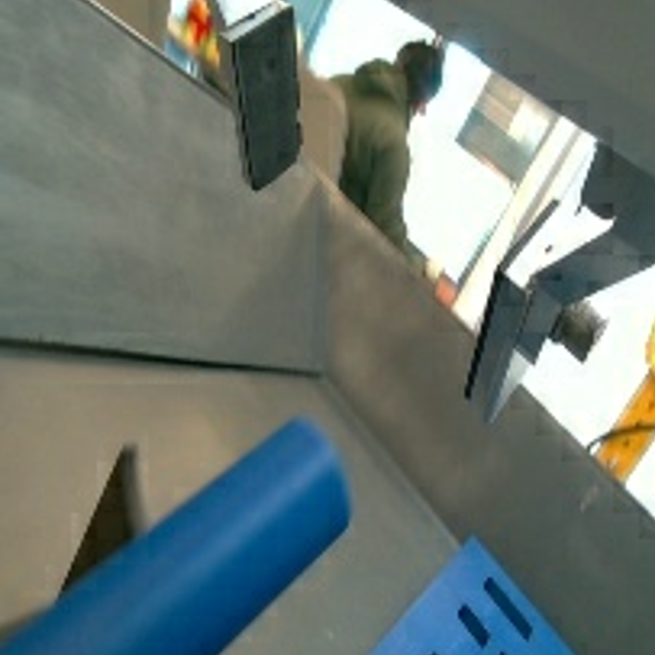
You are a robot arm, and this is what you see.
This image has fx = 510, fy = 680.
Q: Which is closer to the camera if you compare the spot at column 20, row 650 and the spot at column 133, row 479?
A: spot at column 20, row 650
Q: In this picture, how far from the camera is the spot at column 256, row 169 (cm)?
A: 16.3
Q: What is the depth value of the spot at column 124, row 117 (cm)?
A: 41.8
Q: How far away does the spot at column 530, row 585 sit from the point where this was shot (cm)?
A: 50.4
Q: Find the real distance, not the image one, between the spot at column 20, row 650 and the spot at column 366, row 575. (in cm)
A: 29.3
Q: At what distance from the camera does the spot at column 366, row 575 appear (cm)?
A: 39.3
